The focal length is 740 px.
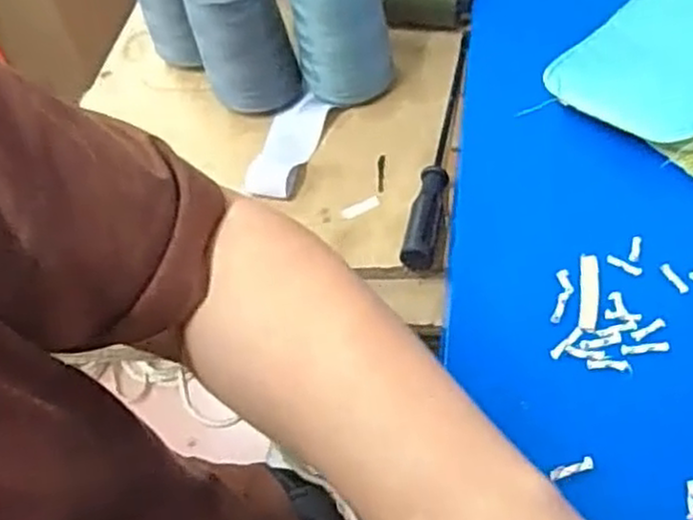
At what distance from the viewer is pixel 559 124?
0.555 metres

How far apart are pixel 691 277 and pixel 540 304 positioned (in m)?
0.103

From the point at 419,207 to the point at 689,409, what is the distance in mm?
239

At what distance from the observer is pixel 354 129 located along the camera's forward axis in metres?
0.638

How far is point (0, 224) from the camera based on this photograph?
0.256 m

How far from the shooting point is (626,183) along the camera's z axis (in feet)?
1.680

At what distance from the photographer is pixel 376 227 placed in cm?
57.1

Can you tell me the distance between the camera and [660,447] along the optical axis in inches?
15.76

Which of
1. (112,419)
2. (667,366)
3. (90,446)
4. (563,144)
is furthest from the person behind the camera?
(563,144)

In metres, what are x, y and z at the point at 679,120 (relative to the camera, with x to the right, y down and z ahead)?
(0.236, -0.100, 0.505)

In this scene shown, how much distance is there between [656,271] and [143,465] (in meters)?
0.331

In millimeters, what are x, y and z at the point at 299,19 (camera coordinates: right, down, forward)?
(-32, -182, 601)

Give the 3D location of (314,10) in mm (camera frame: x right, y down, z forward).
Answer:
(-19, -185, 585)

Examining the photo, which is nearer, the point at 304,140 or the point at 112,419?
the point at 112,419

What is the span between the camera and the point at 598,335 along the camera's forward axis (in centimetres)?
44.5

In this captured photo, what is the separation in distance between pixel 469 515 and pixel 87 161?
182 millimetres

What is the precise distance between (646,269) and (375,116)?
0.904 feet

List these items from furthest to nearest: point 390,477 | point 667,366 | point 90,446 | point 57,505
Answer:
point 667,366 > point 90,446 > point 57,505 > point 390,477

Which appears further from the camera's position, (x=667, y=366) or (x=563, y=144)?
(x=563, y=144)

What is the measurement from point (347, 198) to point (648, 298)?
0.246 meters

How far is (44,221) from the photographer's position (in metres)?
0.266

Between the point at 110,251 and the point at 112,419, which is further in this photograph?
the point at 112,419

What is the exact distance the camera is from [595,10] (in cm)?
62.7
